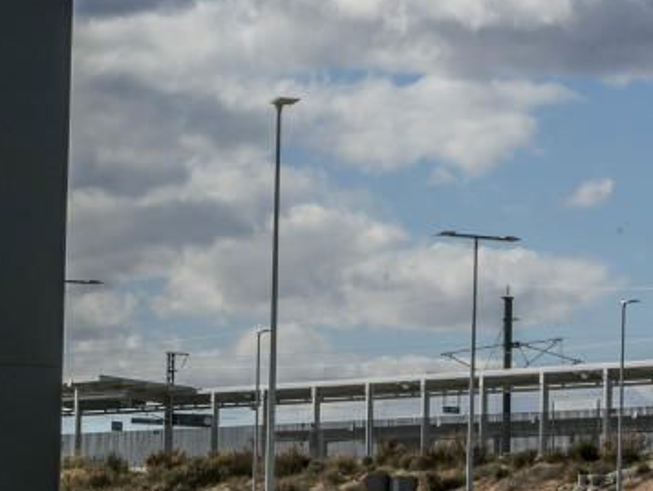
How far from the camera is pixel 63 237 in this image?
20.7 meters

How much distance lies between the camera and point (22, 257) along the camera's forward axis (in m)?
20.4

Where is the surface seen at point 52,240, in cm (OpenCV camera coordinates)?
(-230, -4, 2061)

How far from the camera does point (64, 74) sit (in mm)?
20843

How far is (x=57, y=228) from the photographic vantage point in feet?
67.8

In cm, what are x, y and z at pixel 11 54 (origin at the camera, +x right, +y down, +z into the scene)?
(-263, -160, 2056)

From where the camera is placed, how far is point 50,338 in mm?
20492

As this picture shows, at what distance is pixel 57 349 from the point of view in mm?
20480

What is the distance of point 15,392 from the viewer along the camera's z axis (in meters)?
20.3

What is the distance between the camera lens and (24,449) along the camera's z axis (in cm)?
2032

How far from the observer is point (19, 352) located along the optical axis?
2036 centimetres

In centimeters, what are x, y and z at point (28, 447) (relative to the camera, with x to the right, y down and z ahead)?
(-246, 167, 2033)
